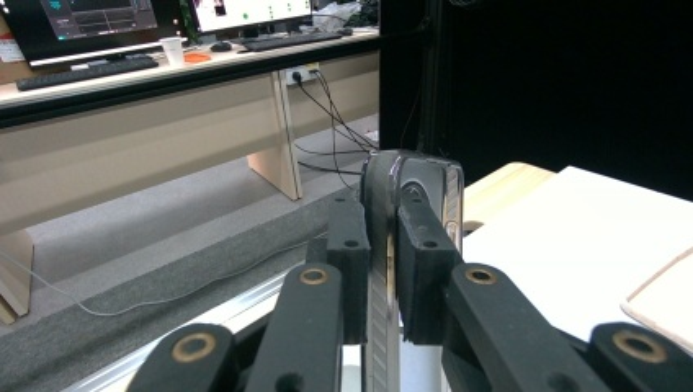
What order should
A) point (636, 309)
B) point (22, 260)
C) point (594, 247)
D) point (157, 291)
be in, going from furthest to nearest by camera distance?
1. point (22, 260)
2. point (157, 291)
3. point (594, 247)
4. point (636, 309)

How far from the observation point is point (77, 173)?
49.37 inches

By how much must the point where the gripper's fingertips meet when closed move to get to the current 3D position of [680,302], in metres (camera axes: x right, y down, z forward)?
(0.331, 0.101, 0.246)

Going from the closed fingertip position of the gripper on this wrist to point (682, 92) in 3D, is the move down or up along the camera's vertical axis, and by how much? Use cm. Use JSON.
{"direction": "up", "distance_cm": 25.9}

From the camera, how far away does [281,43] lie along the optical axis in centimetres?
153.7

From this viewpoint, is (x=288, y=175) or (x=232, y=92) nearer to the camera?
(x=232, y=92)

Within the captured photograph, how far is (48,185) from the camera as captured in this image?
121.8cm

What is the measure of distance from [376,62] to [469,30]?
23.77 inches

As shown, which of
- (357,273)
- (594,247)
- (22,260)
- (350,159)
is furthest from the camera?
(350,159)

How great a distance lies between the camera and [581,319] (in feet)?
1.165

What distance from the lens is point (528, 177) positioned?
0.635 m

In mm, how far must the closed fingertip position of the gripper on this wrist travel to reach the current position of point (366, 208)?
5

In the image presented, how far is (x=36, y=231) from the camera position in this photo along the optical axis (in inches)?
70.61

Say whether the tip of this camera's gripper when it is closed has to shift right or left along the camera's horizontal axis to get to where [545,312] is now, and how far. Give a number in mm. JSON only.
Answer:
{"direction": "right", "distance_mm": 196}

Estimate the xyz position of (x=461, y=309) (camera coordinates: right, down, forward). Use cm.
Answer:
(2.1, 2.1, 6.6)

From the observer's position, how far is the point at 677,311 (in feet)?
1.158

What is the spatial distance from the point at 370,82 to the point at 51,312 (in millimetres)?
1667

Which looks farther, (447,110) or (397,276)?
(447,110)

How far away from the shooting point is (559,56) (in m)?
1.039

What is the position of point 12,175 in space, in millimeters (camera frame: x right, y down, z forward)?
(-1095, -69, 1154)

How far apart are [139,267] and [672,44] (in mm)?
1900

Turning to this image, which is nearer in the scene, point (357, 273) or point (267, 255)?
point (357, 273)

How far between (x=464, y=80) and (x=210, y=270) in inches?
49.62

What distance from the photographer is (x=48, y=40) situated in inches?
53.34

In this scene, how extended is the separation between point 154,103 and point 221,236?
25.27 inches

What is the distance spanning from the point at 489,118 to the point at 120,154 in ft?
4.514

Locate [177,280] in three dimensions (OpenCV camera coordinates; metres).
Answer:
(-0.680, 0.337, 1.421)
